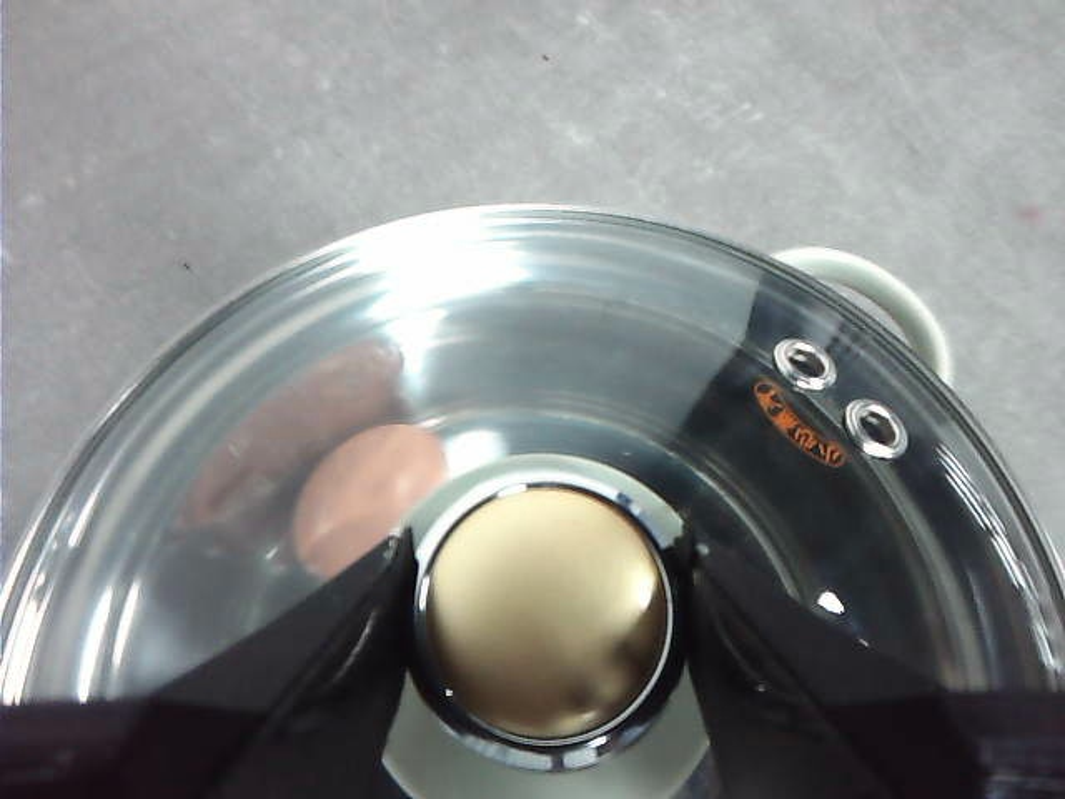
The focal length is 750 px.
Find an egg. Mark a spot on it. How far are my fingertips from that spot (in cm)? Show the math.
Where the fingertips would meet: pixel (544, 553), depth ≈ 13.3 cm
Egg: pixel (365, 496), depth ≈ 23.3 cm
Ahead = object depth − fingertip depth = 23.3 − 13.3 = 10.0 cm
Right of the fingertips ≈ -5.5 cm
Down from the fingertips ≈ 0.3 cm
Total distance = √(ahead² + right² + down²) = √(10.0² + (-5.5)² + 0.3²) = 11.4 cm
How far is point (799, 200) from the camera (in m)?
0.40
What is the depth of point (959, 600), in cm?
19.2
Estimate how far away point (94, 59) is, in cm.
41.5
